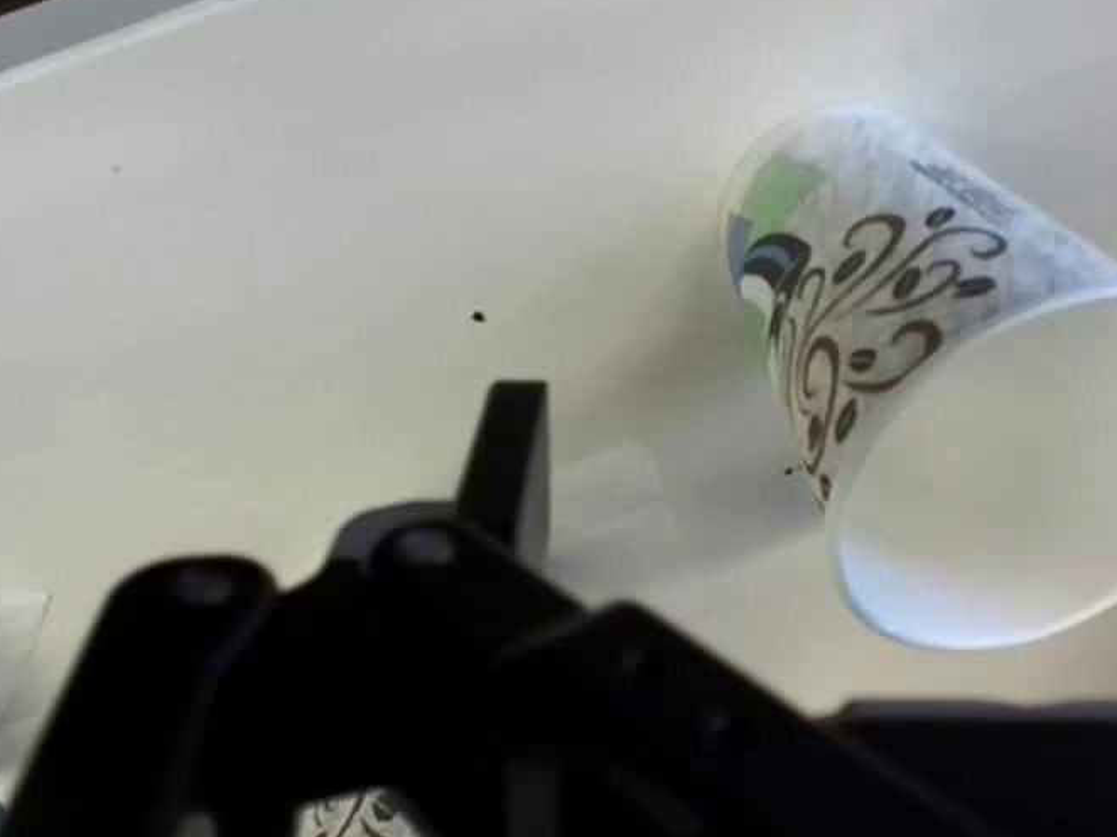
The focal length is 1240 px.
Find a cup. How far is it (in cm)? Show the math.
Location: (1008, 377)
Opposite edges: (837, 573), (1047, 215)
Size in the image = √((1047 - 837)² + (573 - 215)²) = 415 px
Real size ≈ 8.0 cm
Distance = focal length · real size / size in the image = 1240 · 8.0 / 415 = 23.9 cm
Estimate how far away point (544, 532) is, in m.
0.15
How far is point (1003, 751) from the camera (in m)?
0.09
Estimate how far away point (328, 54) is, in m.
0.27
